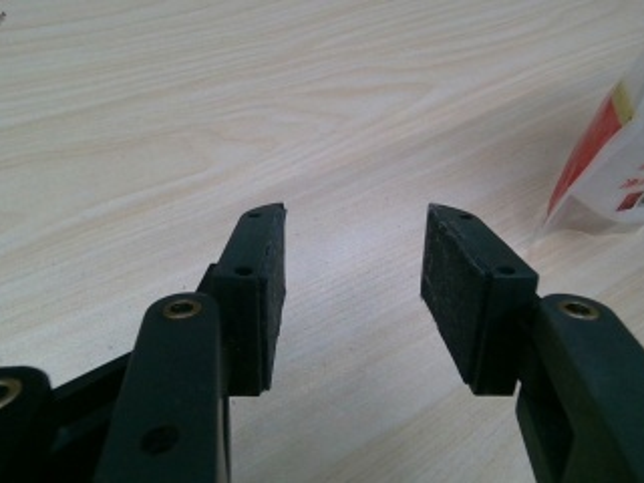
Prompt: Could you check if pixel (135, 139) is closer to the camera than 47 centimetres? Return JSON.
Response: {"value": true}

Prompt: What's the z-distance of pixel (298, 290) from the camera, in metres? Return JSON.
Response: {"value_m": 0.158}

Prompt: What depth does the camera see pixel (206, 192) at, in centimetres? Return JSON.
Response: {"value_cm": 18.0}

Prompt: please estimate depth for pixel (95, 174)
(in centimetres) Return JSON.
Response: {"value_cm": 18.1}

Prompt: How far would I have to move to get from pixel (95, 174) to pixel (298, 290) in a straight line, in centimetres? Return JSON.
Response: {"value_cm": 9.9}

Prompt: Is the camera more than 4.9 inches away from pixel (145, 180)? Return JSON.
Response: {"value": true}

